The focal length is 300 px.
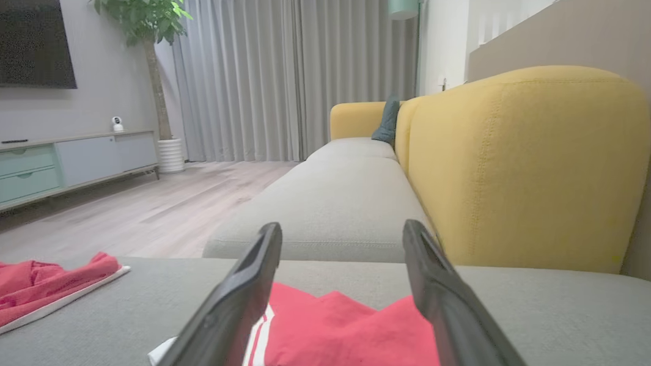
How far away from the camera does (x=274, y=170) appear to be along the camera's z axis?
10.769ft

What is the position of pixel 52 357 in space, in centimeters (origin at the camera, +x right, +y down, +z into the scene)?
(-27.9, 17.7, 29.2)

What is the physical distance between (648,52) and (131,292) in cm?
94.4

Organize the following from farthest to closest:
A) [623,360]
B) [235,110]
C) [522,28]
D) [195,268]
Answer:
1. [235,110]
2. [522,28]
3. [195,268]
4. [623,360]

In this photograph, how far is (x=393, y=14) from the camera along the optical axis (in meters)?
3.030

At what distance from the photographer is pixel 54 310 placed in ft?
1.221

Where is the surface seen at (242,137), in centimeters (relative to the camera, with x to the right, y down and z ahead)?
(-108.0, -59.1, 402.3)

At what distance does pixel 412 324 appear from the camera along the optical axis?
0.244 meters

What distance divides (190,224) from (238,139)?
2.447 metres

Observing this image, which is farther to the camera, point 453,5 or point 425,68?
point 425,68

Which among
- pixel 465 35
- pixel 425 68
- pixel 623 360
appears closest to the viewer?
pixel 623 360

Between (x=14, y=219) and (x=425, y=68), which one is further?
(x=425, y=68)

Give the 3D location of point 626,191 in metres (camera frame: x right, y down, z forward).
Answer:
(0.510, 0.013, 0.473)

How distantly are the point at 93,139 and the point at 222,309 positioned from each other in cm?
293.8

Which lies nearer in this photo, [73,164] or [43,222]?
[43,222]

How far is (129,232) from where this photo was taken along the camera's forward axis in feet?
5.549

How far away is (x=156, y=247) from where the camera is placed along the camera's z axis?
4.821 ft

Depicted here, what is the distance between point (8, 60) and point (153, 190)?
4.114ft

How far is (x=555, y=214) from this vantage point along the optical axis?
0.501 metres

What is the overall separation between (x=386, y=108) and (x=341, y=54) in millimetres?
1492

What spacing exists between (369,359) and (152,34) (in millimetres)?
3869

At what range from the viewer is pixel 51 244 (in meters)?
1.573

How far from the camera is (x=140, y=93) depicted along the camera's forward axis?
11.004 feet
